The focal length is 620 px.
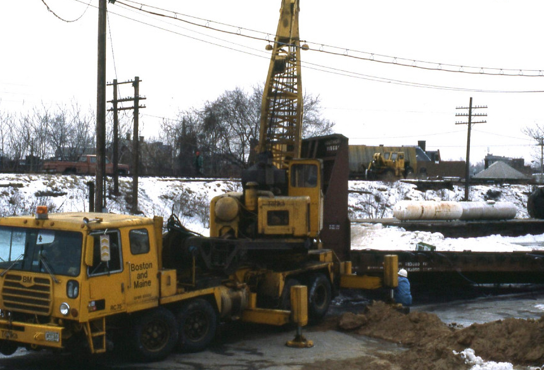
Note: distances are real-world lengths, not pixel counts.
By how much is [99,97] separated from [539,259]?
41.9ft

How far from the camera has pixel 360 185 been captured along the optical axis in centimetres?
4542

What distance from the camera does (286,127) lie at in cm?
1836

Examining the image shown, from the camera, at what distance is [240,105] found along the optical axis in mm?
50580

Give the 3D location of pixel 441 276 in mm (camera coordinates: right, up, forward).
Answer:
(4953, -2679, 17963)

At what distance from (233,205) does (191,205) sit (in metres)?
19.1

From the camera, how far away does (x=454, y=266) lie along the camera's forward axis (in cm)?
1725

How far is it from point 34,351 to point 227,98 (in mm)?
44438

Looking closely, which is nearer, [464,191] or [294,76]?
[294,76]

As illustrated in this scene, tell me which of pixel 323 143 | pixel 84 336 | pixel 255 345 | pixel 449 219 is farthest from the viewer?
pixel 449 219

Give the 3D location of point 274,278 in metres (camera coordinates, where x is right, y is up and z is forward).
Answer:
(0.05, -1.93, 12.73)

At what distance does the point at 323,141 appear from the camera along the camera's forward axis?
16.6m

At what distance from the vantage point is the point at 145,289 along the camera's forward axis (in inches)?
382

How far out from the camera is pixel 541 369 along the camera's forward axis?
9.35m

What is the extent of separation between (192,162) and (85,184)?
934 inches

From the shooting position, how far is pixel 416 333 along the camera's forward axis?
1202 cm

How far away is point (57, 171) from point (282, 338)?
27.6 metres

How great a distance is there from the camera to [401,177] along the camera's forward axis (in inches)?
2236

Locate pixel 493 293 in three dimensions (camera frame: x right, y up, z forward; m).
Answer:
(6.62, -3.26, 18.36)

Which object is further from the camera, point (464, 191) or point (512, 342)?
point (464, 191)

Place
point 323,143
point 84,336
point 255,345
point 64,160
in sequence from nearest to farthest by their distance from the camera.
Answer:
point 84,336
point 255,345
point 323,143
point 64,160

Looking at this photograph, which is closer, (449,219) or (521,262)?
(521,262)

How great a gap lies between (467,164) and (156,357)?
39077mm
